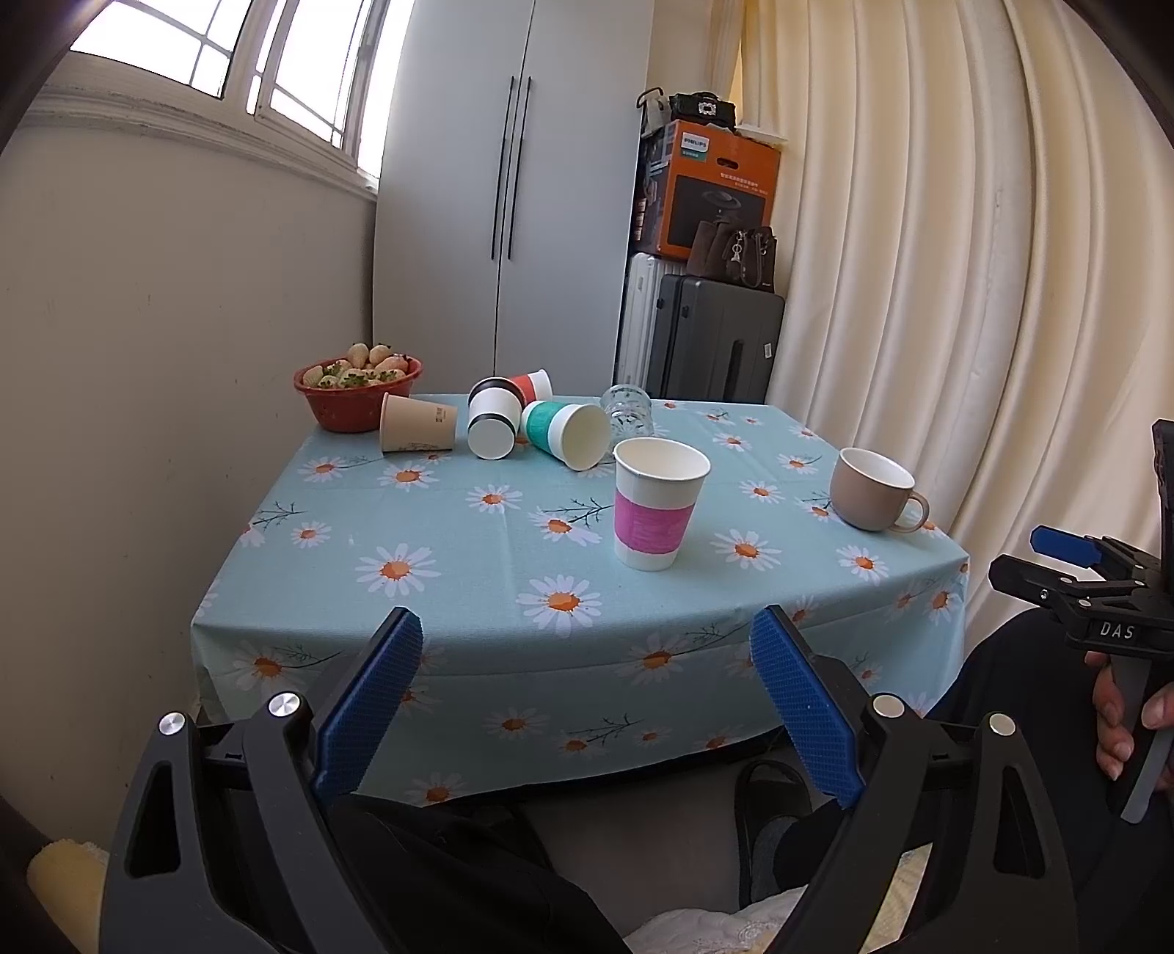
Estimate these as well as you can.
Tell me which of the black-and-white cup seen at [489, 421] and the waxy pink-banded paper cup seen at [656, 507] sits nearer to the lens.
The closer one is the waxy pink-banded paper cup.

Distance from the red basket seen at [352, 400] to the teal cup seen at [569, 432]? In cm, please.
Straight line: 26.7 centimeters.

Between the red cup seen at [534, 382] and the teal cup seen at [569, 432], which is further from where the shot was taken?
That's the red cup.

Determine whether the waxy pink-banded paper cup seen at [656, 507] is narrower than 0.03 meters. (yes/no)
No.

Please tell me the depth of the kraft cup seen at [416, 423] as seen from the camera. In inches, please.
It's about 18.6 inches away.

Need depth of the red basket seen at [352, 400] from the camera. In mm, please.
Around 484 millimeters.

